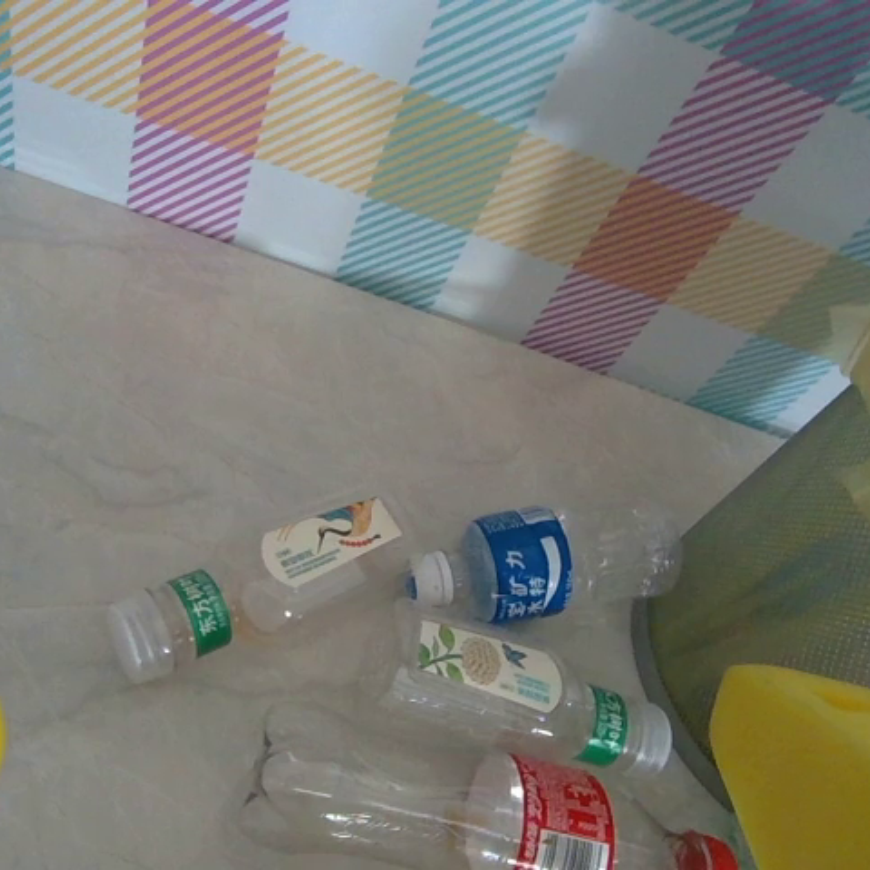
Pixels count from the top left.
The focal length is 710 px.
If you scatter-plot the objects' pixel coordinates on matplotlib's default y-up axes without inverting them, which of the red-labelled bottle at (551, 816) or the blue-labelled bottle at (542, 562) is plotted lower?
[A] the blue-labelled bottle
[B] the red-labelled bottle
[A] the blue-labelled bottle
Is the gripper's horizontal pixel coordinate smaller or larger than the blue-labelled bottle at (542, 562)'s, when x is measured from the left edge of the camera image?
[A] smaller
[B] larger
[A] smaller
